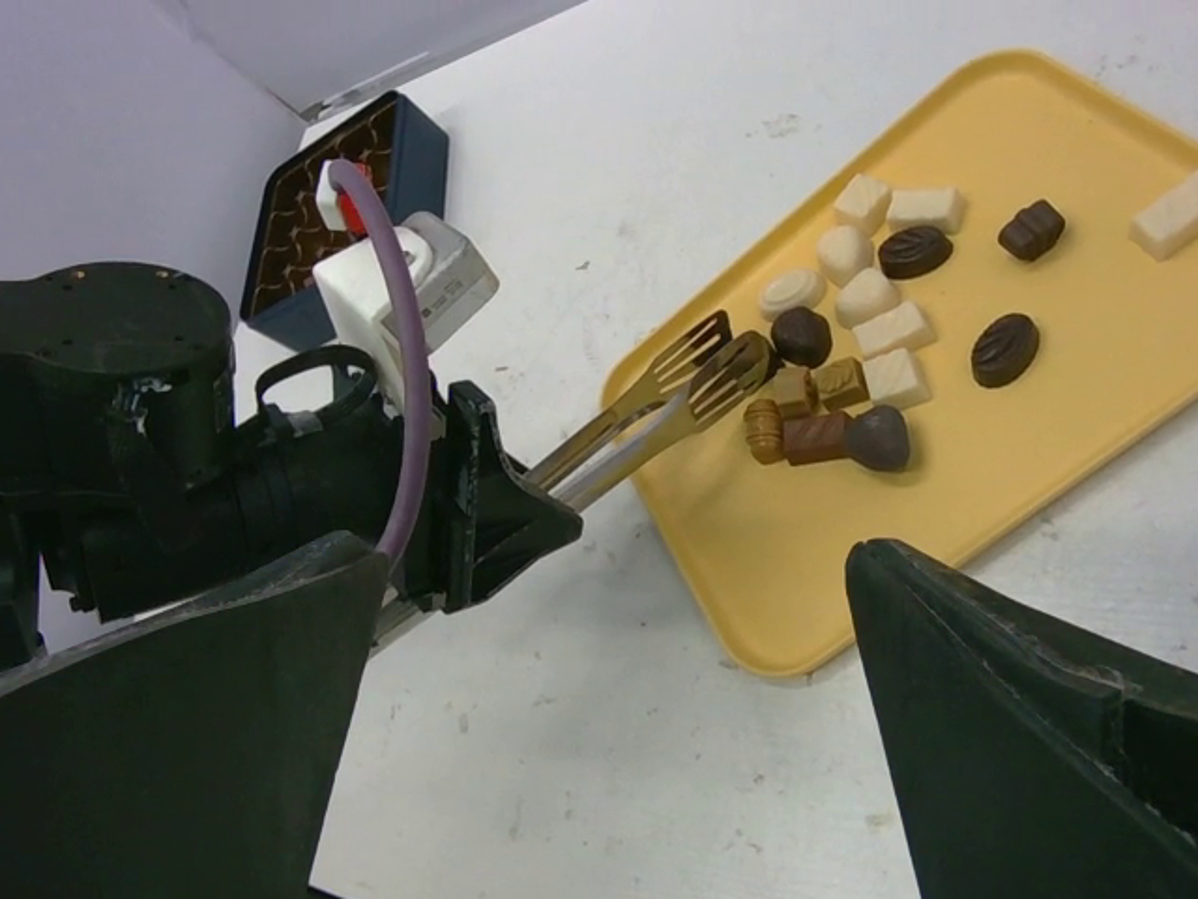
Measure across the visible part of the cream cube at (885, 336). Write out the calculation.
Real size ≈ 3.3 cm
Endpoints: (859, 350), (923, 318)
Apparent size = √((923 - 859)² + (350 - 318)²) = 72 px
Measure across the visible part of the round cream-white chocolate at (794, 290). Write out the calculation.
Real size ≈ 3.6 cm
Endpoints: (760, 301), (824, 282)
Apparent size = √((824 - 760)² + (301 - 282)²) = 67 px
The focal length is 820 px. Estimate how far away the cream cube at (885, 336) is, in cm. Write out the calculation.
Distance from the camera = focal length · real size / apparent size = 820 · 3.3 / 72 = 37.6 cm
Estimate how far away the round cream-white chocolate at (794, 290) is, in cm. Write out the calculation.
Distance from the camera = focal length · real size / apparent size = 820 · 3.6 / 67 = 44.1 cm
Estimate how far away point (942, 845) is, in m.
0.11
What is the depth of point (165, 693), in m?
0.08
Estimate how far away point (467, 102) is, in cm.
74.2
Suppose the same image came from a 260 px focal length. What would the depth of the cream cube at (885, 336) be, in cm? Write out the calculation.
Distance from the camera = focal length · real size / apparent size = 260 · 3.3 / 72 = 11.9 cm
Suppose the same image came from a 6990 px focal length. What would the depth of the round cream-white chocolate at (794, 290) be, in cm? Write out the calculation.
Distance from the camera = focal length · real size / apparent size = 6990 · 3.6 / 67 = 375.6 cm
